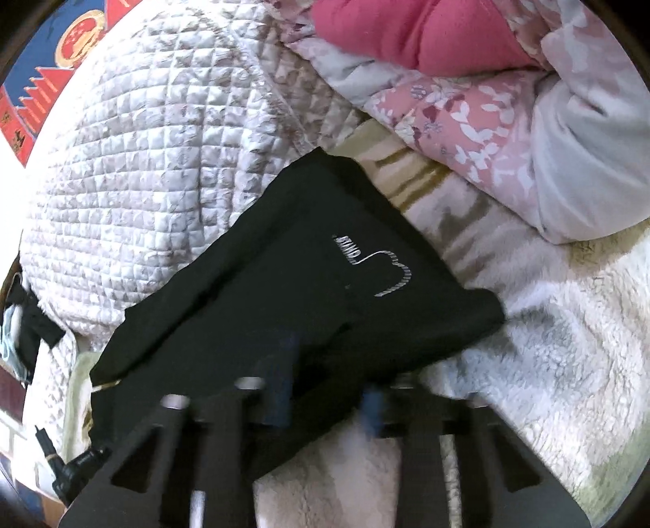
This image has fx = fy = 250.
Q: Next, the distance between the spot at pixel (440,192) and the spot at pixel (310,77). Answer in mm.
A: 269 millimeters
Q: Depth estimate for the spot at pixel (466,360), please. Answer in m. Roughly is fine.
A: 0.09 meters
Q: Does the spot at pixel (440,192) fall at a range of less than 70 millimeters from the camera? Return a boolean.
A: false
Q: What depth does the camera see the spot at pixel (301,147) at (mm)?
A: 351 millimeters
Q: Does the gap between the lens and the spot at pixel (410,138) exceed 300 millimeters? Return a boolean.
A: false
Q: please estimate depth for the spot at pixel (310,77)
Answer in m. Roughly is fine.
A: 0.28 meters
